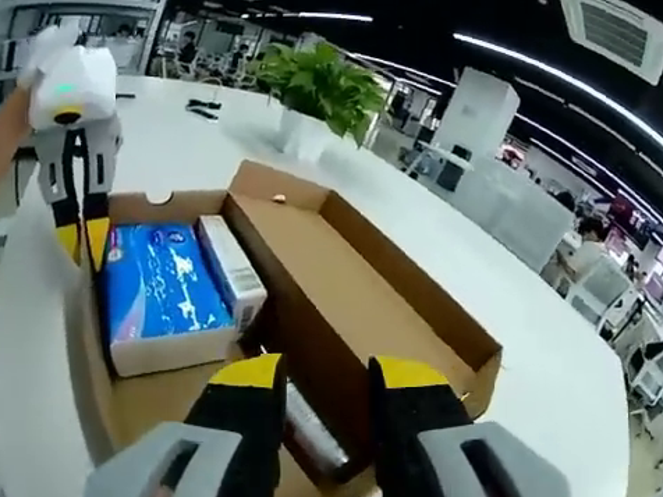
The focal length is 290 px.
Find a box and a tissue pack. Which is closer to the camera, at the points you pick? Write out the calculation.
Box: at (240, 283), depth ≈ 22.9 cm
Tissue pack: at (172, 323), depth ≈ 17.8 cm
Compare the depths: 17.8 < 22.9
Answer: tissue pack
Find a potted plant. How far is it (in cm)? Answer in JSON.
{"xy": [329, 95], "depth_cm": 67.8}
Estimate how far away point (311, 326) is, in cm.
20.6
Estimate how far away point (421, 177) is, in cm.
438.6
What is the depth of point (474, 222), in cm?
100.3
